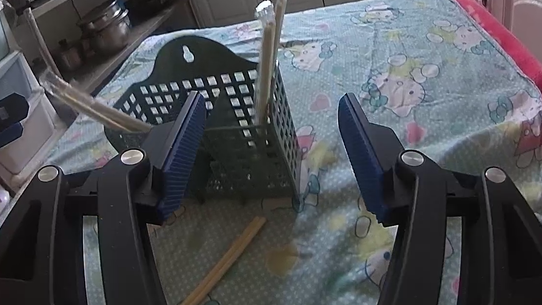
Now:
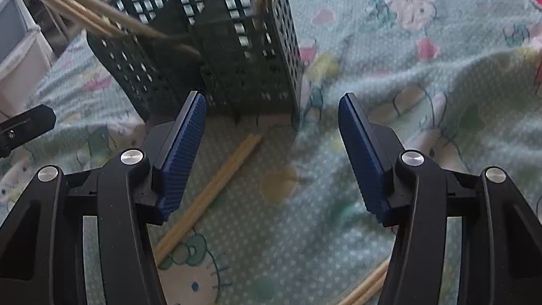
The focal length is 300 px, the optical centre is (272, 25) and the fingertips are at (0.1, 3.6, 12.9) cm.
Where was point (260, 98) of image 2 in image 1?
[264, 187]
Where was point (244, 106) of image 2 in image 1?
[250, 193]
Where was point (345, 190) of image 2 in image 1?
[339, 262]
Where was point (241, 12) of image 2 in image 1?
[245, 111]
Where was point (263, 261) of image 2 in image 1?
out of view
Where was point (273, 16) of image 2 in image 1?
[274, 126]
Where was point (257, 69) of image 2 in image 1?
[260, 164]
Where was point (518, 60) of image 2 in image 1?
[498, 138]
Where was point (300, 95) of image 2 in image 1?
[299, 181]
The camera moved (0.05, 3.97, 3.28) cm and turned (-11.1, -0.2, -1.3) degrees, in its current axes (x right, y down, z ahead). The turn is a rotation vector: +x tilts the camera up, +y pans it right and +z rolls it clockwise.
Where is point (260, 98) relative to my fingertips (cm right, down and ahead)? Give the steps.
Same point in image 1: (264, 187)
Lens distortion: too large to triangulate
Estimated depth ~ 25.0 cm
Right of the camera = (x - centre x) * depth / focal length = (260 - 272) * 25.0 / 300 = -1.0 cm
Down from the camera = (y - centre y) * depth / focal length = (98 - 25) * 25.0 / 300 = 6.1 cm
Offset = (right, down, depth) - fingertips = (-1.0, 6.1, 25.0) - (0.1, 3.6, 12.9) = (-1.1, 2.5, 12.1) cm
Would the fingertips close on that exact spot? no
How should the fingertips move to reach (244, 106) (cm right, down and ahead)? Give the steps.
Same point in image 1: (250, 193)
Lens distortion: too large to triangulate
Estimated depth ~ 25.9 cm
Right of the camera ~ -2.5 cm
Down from the camera ~ 7.2 cm
Offset = (right, down, depth) - fingertips = (-2.5, 7.2, 25.9) - (0.1, 3.6, 12.9) = (-2.6, 3.6, 13.0) cm
Would the fingertips close on that exact spot? no
